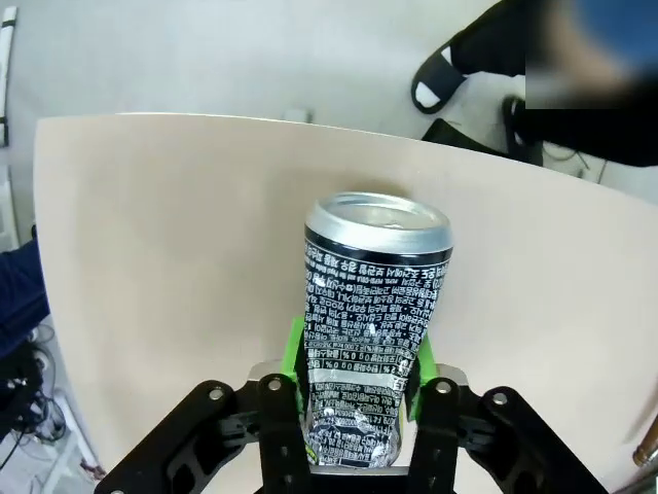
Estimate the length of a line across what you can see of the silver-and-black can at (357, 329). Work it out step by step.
Real size ≈ 3.9 cm
Edges: (304, 328), (425, 332)
Size in pixels = √((425 − 304)² + (332 − 328)²) = 121 px
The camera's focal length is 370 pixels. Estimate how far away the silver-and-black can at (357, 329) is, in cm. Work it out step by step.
Depth = focal length × real size / size in pixels = 370 × 3.9 / 121 = 11.9 cm
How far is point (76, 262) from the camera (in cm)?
13.7
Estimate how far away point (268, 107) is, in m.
0.822
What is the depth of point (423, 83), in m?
0.759
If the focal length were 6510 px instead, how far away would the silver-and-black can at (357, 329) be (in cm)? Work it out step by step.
Depth = focal length × real size / size in pixels = 6510 × 3.9 / 121 = 209.8 cm
